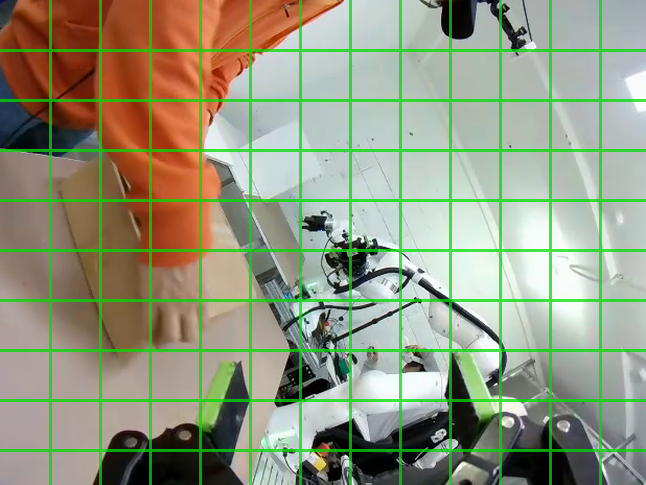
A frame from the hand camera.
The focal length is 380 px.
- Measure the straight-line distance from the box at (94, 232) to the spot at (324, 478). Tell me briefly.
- Somewhere around 1.13 meters.
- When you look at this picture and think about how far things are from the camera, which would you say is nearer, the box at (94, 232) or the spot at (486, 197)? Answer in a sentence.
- Pretty sure it's the box at (94, 232).
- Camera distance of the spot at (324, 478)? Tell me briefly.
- Close to 1.13 meters.
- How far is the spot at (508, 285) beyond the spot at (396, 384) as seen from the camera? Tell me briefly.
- Just about 2.32 meters.
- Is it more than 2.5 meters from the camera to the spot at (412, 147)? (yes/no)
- yes
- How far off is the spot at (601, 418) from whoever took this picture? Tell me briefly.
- Roughly 2.49 meters.
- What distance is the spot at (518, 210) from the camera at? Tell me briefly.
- 2.86 meters or so.
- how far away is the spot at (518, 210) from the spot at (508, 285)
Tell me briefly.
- Somewhere around 0.81 meters.
